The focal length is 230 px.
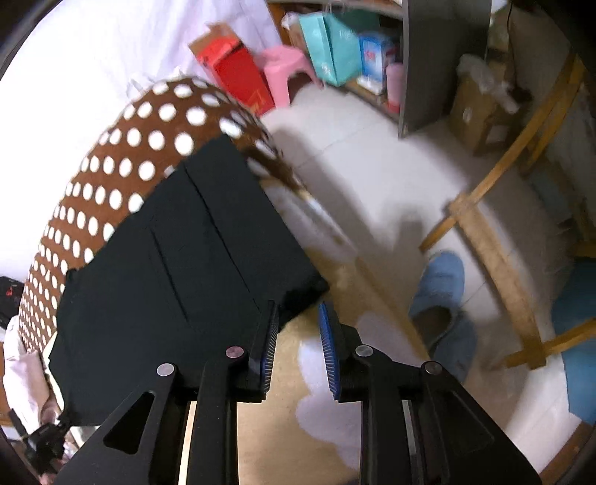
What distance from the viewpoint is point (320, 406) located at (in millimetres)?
142

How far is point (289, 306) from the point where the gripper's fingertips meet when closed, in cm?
2.9

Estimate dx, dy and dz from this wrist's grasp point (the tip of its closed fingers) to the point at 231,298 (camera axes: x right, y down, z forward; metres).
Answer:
(-0.050, 0.000, 0.038)

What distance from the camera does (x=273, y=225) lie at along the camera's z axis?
0.171 metres

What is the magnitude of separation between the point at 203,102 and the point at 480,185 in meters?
0.470

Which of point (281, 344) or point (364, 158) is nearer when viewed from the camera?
point (281, 344)

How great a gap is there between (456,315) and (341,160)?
1.706 ft

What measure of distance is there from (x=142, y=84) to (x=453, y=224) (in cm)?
111.7

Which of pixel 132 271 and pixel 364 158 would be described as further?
pixel 364 158

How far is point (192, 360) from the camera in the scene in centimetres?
16.4

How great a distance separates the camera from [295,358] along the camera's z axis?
157mm

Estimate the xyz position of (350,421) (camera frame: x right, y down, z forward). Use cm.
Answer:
(4.1, 12.7, 13.3)

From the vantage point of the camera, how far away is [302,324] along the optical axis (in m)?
0.164

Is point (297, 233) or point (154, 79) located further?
point (154, 79)

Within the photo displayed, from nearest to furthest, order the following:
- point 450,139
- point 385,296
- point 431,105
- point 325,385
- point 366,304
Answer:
point 325,385, point 366,304, point 385,296, point 431,105, point 450,139

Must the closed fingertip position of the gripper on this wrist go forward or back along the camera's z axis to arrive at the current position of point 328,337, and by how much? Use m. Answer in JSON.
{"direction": "back", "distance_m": 0.041}

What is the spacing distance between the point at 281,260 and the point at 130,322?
0.568 feet

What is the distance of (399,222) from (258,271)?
1.613 ft

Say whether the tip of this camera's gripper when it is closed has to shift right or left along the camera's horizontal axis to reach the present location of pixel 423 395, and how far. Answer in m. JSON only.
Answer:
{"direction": "right", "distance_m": 0.041}

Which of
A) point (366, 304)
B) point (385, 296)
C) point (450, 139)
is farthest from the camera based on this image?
point (450, 139)

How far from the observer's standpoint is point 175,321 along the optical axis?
17.3 centimetres

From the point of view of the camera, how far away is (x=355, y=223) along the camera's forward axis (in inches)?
22.73

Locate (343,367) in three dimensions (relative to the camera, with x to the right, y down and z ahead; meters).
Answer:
(0.017, 0.041, 0.071)

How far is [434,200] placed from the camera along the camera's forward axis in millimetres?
536

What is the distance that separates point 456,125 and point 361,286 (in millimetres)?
698

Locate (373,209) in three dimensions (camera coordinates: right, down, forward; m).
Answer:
(0.206, -0.109, 0.576)

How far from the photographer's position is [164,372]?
62 mm
